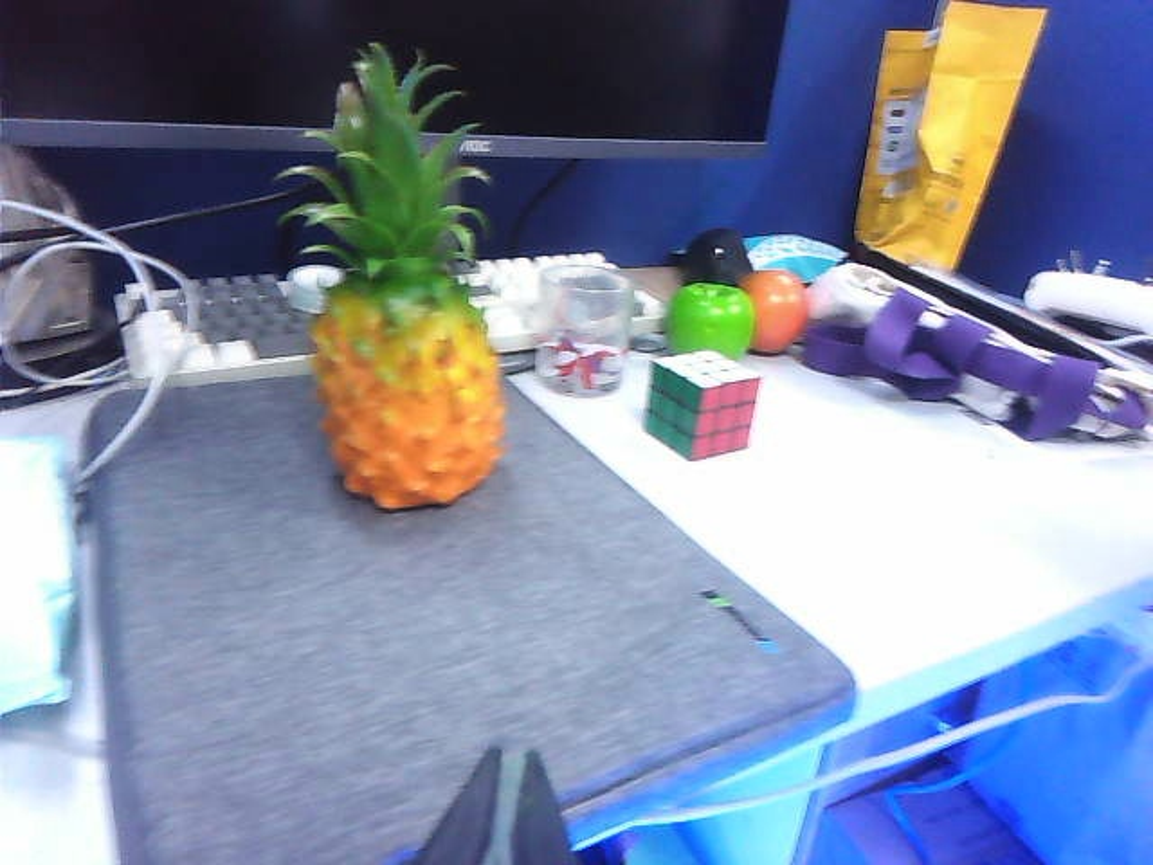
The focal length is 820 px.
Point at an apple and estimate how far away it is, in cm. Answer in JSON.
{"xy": [710, 314], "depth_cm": 69.6}
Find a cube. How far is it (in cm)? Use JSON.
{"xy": [703, 395], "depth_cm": 54.6}
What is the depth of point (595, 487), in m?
0.48
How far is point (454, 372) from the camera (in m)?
0.41
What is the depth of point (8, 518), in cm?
35.1
